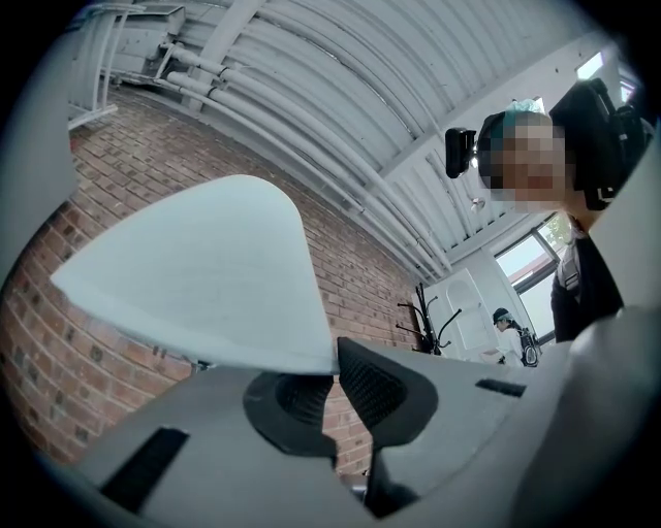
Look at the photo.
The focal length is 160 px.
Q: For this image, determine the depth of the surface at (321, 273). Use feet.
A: 3
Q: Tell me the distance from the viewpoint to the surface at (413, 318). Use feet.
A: 4
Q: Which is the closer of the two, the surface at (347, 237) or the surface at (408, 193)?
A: surface at (347, 237)
